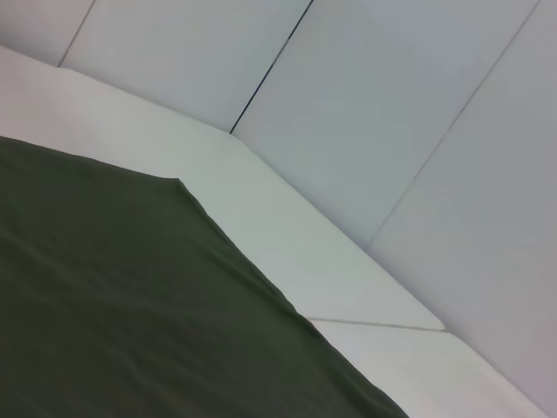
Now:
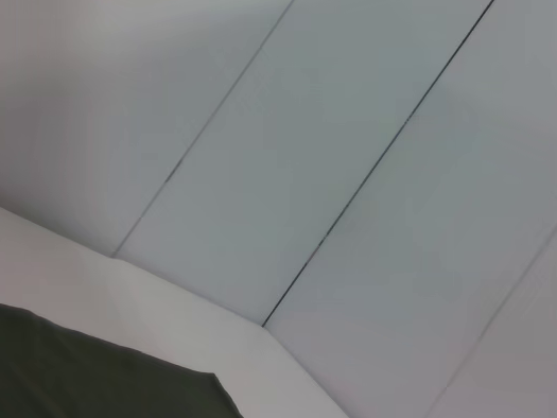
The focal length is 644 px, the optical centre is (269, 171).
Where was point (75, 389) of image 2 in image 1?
[17, 199]
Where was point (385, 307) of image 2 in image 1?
[355, 104]
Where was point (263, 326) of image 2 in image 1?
[231, 132]
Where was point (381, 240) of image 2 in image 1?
[351, 35]
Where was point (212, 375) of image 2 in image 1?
[176, 180]
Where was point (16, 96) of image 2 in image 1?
out of view
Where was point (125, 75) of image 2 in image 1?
out of view
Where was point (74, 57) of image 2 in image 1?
out of view
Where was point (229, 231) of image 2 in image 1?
[186, 34]
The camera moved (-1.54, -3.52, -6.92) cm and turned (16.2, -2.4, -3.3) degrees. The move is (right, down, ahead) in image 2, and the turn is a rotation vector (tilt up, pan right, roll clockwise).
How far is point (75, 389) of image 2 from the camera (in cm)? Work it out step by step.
Same point in image 1: (17, 199)
Lens distortion: small
Without the rotation = (17, 199) rotated by (-16.2, 2.4, 3.3) degrees = (29, 372)
Shift in x = 29 - 75 = -46 px
Pixels from centre = 29 - 269 = -240 px
Depth = (focal length * move right - pixels from centre * move ahead) / shift = (644 * (-1.54) - (-240) * (-6.92)) / (-46) = (-991.76 - 1660.8) / (-46) = -2652.56 / (-46) = 57.7 cm
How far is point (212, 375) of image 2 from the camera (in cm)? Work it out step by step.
Same point in image 1: (176, 180)
Lens distortion: small
Without the rotation = (176, 180) rotated by (-16.2, 2.4, 3.3) degrees = (194, 362)
Shift in x = 194 - 212 = -18 px
Pixels from centre = 194 - 269 = -75 px
Depth = (focal length * move right - pixels from centre * move ahead) / shift = (644 * (-1.54) - (-75) * (-6.92)) / (-18) = (-991.76 - 519) / (-18) = -1510.76 / (-18) = 83.9 cm
